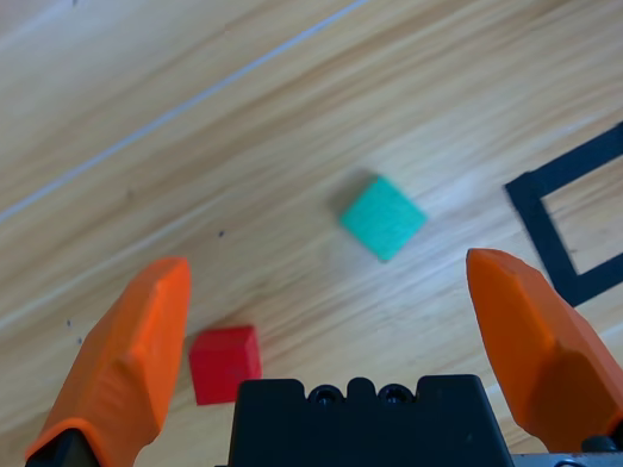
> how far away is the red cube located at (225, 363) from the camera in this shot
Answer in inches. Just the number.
12.1
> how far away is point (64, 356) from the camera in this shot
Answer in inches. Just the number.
13.8
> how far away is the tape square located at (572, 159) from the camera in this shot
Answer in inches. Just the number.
12.7
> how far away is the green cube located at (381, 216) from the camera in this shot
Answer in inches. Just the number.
11.4
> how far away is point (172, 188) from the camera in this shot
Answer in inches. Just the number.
13.1
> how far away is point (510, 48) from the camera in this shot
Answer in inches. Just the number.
12.4
